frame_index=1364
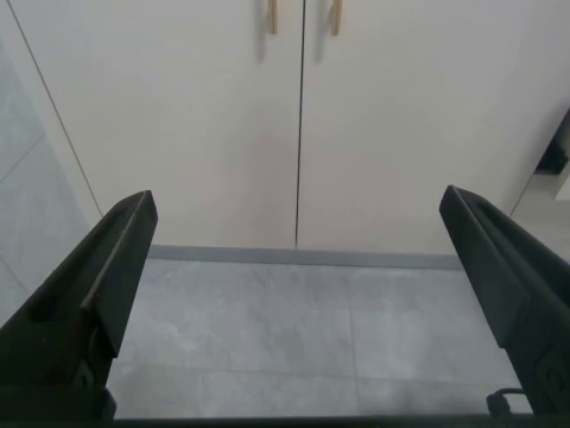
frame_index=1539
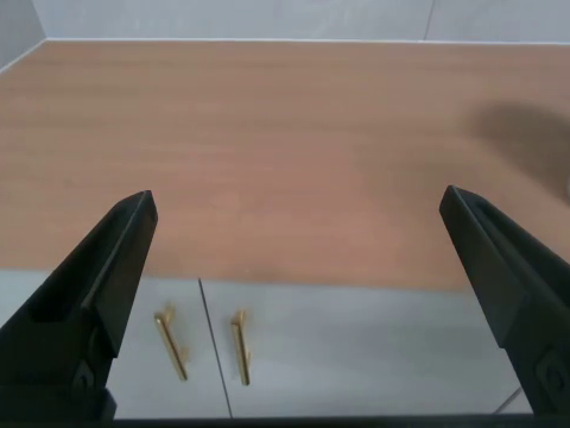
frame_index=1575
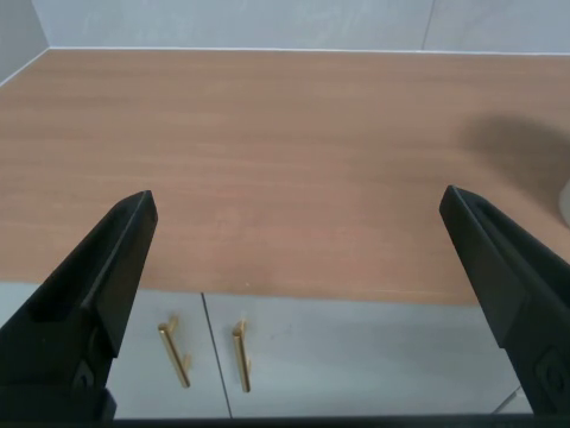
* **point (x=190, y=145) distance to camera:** 551mm
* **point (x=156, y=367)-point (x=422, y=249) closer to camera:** point (x=422, y=249)
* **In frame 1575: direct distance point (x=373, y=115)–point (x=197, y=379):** 501mm
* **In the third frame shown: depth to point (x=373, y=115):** 630mm
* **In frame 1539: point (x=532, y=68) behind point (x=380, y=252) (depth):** 352mm
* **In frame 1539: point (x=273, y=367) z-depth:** 541mm
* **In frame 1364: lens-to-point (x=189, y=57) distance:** 582mm
